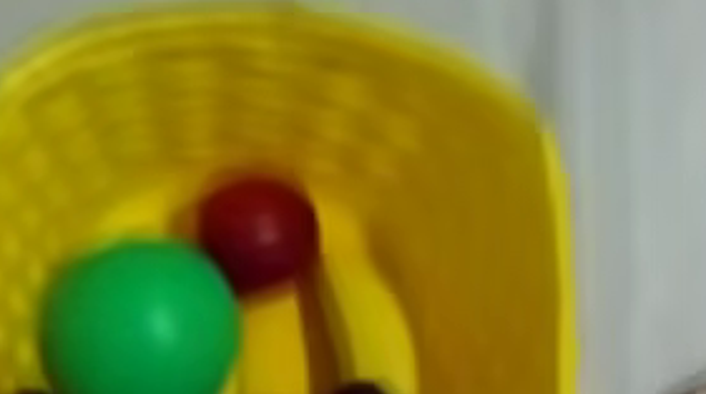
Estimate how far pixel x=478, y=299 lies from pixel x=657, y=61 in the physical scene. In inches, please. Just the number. 7.1
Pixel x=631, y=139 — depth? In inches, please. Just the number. 17.1
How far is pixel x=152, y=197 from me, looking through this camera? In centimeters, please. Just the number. 37.6
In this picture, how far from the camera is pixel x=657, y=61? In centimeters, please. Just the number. 45.2
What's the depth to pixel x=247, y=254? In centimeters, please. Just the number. 35.6
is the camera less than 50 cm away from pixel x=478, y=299 yes
